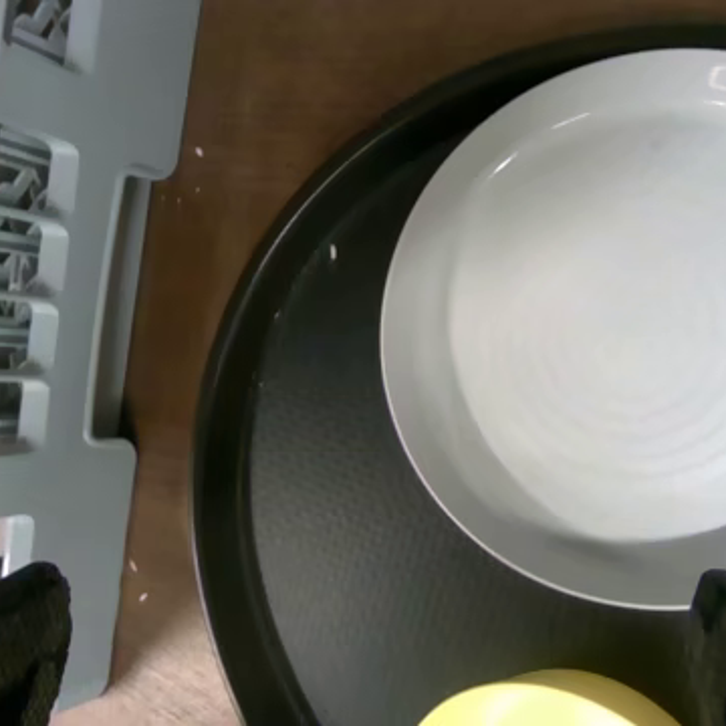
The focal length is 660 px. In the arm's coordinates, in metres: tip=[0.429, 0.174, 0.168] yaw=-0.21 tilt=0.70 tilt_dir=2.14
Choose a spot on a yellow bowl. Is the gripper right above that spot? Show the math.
Yellow bowl: at (549, 696)
Spot straight below the gripper: (613, 475)
Error right in the image ≈ -0.013 m
Error up in the image ≈ -0.068 m
Image right, in the arm's axes = (cos(yaw), sin(yaw)) = (cos(-0.21), sin(-0.21)) = (0.978, -0.208)
Image up, in the arm's axes = (-sin(yaw), cos(yaw)) = (0.208, 0.978)
Move = error right × image right + error up × image up = -0.013 × (0.978, -0.208) + (-0.068) × (0.208, 0.978) = (-0.027, -0.064) m
New position = tip + move = (0.429, 0.174) + (-0.027, -0.064) = (0.402, 0.110) m
Distance to move = √((-0.027)² + (-0.064)²) = 0.069 m
Lined up (within 0.02 m)? 0.069 ≥ 0.02, so no
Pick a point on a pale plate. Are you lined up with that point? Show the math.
Pale plate: at (678, 305)
Spot straight below the gripper: (613, 475)
Error right in the image ≈ 0.024 m
Error up in the image ≈ 0.062 m
Image right, in the arm's axes = (cos(yaw), sin(yaw)) = (cos(-0.21), sin(-0.21)) = (0.978, -0.208)
Image up, in the arm's axes = (-sin(yaw), cos(yaw)) = (0.208, 0.978)
Move = error right × image right + error up × image up = 0.024 × (0.978, -0.208) + 0.062 × (0.208, 0.978) = (0.036, 0.056) m
New position = tip + move = (0.429, 0.174) + (0.036, 0.056) = (0.465, 0.230) m
Distance to move = √(0.036² + 0.056²) = 0.067 m
Lined up (within 0.02 m)? 0.067 ≥ 0.02, so no
